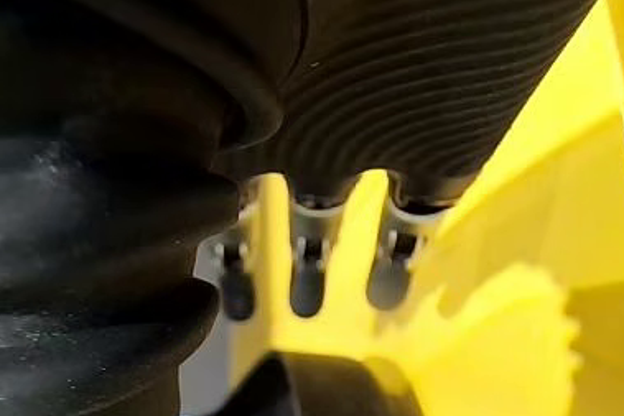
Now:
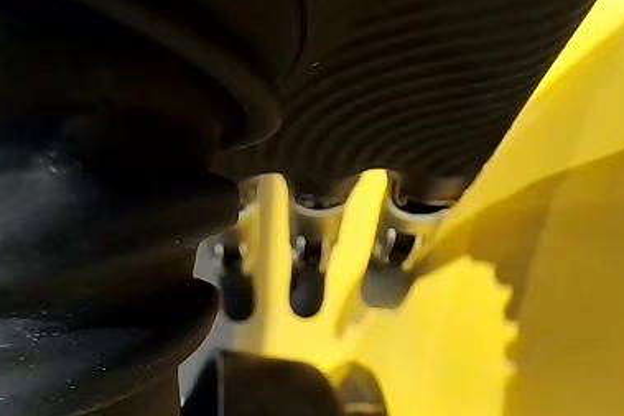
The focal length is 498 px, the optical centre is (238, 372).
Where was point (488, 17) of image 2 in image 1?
on the gripper
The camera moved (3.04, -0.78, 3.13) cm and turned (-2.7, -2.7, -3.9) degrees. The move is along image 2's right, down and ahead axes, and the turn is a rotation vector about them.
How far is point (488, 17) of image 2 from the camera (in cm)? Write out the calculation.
Same point in image 1: it moves with the camera, so can't triangulate
Estimated depth ≈ 6.4 cm
